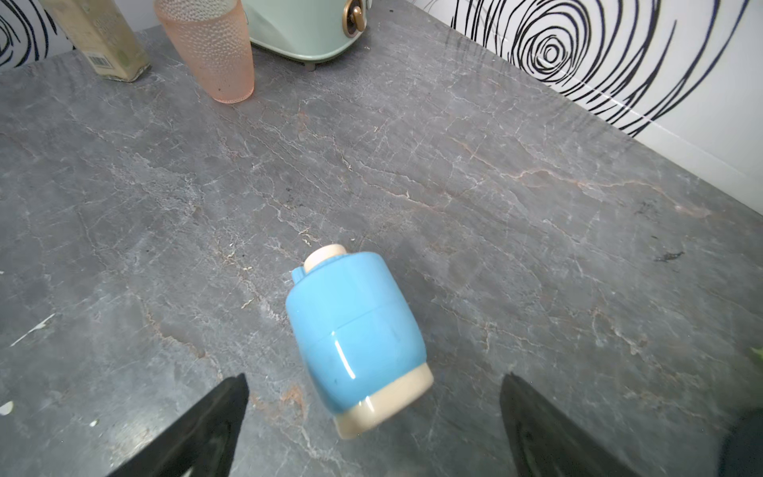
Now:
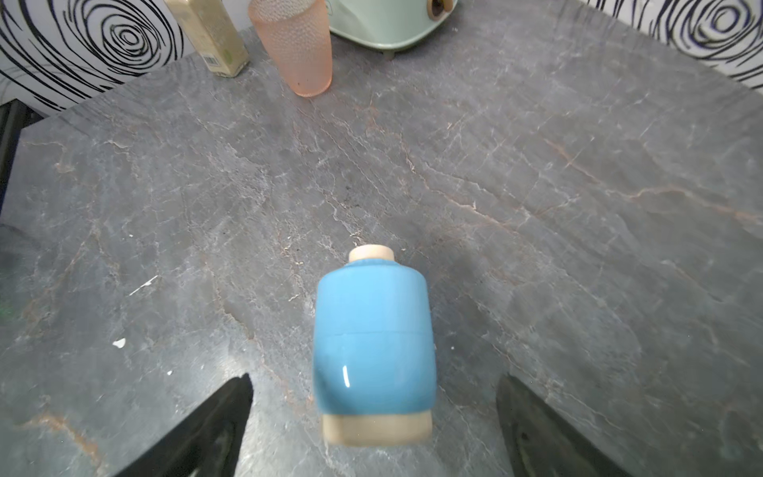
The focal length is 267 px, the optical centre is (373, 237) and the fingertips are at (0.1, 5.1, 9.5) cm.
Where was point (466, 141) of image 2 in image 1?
[392, 141]
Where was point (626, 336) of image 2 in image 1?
[530, 278]
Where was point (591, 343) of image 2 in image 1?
[510, 288]
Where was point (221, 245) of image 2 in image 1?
[145, 264]
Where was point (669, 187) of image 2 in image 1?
[538, 168]
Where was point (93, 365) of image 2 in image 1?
out of view
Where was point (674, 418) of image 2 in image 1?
[568, 328]
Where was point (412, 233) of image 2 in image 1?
[359, 224]
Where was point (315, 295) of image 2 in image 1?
[276, 296]
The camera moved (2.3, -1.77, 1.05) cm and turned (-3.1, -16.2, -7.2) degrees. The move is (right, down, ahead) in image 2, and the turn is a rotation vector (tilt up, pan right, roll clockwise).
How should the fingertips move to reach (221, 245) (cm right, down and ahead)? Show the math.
Match in image 1: (145, 264)
Lens distortion: small
Without the rotation = (145, 264) rotated by (3.1, 16.2, 7.2) degrees = (252, 226)
Disparity in x = 252 − 221 = 31 px
Pixels from centre = 252 − 373 = -121 px
Depth = (focal length × move right − pixels from centre × move ahead) ÷ disparity = (267 × 2.3 − (-121) × 1.05) ÷ 31 = (614.1 − (-127.05)) ÷ 31 = 741.15 ÷ 31 = 23.9 cm
Right of the camera = (x − centre x) × depth ÷ focal length = (221 − 373) × 23.9 ÷ 267 = -13.6 cm
Down from the camera = (y − centre y) × depth ÷ focal length = (245 − 237) × 23.9 ÷ 267 = 0.7 cm
Offset = (right, down, depth) − fingertips = (-13.6, 0.7, 23.9) − (0.1, 5.1, 9.5) = (-13.7, -4.4, 14.4) cm
Between the fingers? no
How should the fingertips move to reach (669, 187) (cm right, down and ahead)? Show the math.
Match in image 1: (538, 168)
Lens distortion: small, but non-square pixels can throw off triangulation
Depth ≈ 20.4 cm
Right of the camera ≈ 22.7 cm
Down from the camera ≈ -3.6 cm
Offset = (right, down, depth) − fingertips = (22.7, -3.6, 20.4) − (0.1, 5.1, 9.5) = (22.6, -8.7, 10.9) cm
Between the fingers? no
